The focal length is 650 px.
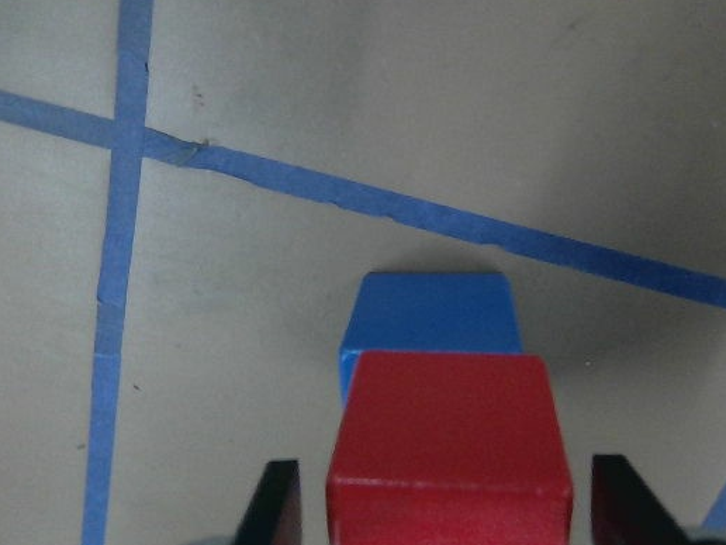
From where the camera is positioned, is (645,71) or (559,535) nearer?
(559,535)

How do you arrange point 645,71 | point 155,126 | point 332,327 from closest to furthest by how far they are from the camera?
point 645,71
point 155,126
point 332,327

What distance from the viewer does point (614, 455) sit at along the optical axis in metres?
0.145

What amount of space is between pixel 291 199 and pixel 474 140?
0.201ft

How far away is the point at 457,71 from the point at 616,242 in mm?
74

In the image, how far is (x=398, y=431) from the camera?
14.2cm

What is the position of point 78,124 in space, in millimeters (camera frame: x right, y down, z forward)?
(-90, -47, 211)

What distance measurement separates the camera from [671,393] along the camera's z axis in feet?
0.735

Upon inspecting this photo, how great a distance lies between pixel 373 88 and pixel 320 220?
4.6 centimetres

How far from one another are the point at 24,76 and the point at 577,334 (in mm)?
196

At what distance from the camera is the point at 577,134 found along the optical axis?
0.192 m

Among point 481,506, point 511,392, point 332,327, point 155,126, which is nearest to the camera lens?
point 481,506

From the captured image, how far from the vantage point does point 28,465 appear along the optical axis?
0.275 metres

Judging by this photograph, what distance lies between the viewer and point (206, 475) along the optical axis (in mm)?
266

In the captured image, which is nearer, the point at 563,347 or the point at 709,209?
the point at 709,209

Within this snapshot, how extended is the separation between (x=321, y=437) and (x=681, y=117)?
0.166 meters

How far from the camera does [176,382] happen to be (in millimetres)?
248

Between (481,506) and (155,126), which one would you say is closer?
(481,506)

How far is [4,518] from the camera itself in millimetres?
290

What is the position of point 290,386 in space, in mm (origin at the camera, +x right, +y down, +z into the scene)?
(-26, 42, 243)

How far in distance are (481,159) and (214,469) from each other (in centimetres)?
16.1

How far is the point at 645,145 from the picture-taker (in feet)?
0.626

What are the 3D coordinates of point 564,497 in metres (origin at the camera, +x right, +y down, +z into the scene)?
(0.039, 0.043, 0.125)
